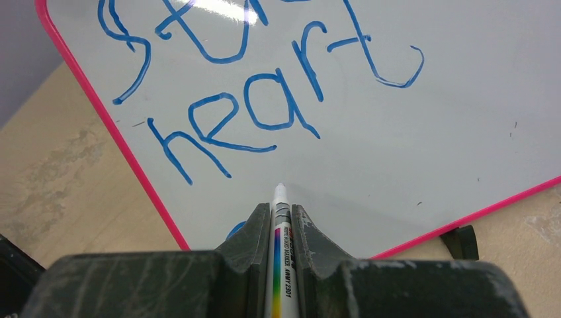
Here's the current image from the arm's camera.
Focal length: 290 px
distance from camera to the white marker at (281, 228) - 11.8 centimeters.
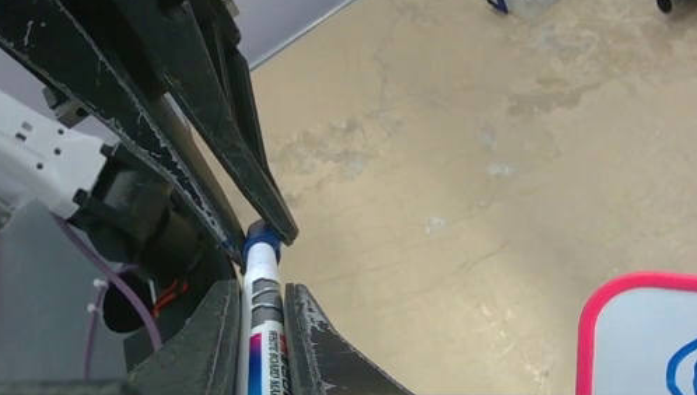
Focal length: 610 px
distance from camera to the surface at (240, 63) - 22.0 centimeters.
